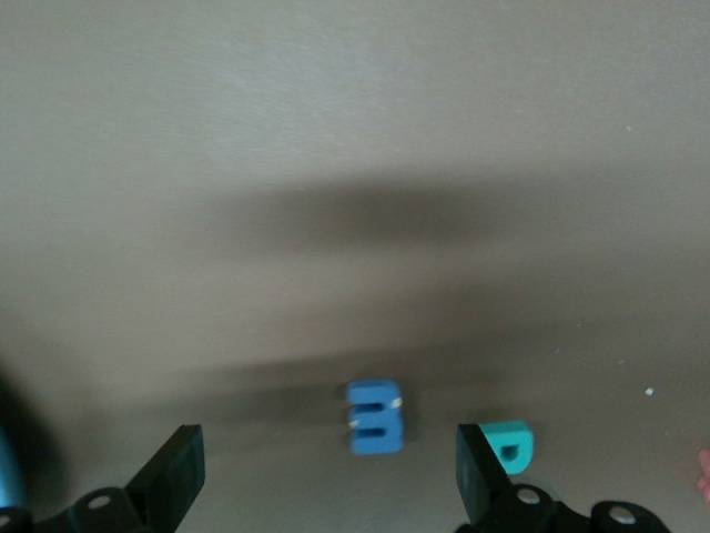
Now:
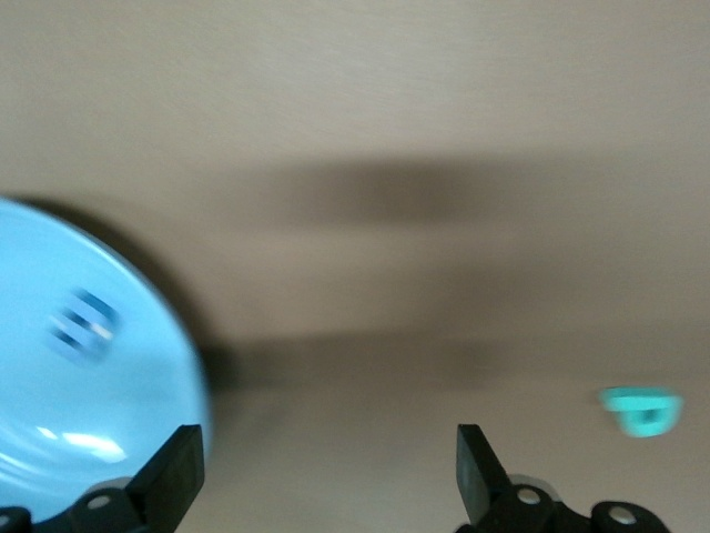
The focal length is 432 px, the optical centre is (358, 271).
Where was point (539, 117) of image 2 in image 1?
[333, 154]
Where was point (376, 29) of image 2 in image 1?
[148, 79]
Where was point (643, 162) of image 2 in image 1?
[450, 190]
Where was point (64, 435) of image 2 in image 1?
out of view
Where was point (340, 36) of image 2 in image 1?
[111, 89]
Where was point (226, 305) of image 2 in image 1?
[45, 379]
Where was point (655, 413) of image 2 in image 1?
[517, 449]
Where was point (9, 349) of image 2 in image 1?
out of view
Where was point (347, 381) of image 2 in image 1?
hidden
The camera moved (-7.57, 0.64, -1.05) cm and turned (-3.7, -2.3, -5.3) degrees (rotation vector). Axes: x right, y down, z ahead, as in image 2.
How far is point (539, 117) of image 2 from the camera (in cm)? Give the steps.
In image 1: (333, 154)
Lens distortion: small
Corrected for the turn = (333, 154) rotated by (3.7, 2.3, 5.3) degrees = (362, 123)
Shift in x = 362 - 539 = -177 px
Pixels from centre = 362 - 358 = 4 px
Depth = (focal length * move right - pixels from centre * move ahead) / shift = (432 * (-7.57) - 4 * (-1.05)) / (-177) = (-3270.24 - (-4.2)) / (-177) = -3266.04 / (-177) = 18.5 cm
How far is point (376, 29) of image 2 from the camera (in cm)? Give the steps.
In image 1: (148, 79)
Lens distortion: small
Corrected for the turn = (148, 79) rotated by (3.7, 2.3, 5.3) degrees = (183, 30)
Shift in x = 183 - 376 = -193 px
Pixels from centre = 183 - 358 = -175 px
Depth = (focal length * move right - pixels from centre * move ahead) / shift = (432 * (-7.57) - (-175) * (-1.05)) / (-193) = (-3270.24 - 183.75) / (-193) = -3453.99 / (-193) = 17.9 cm
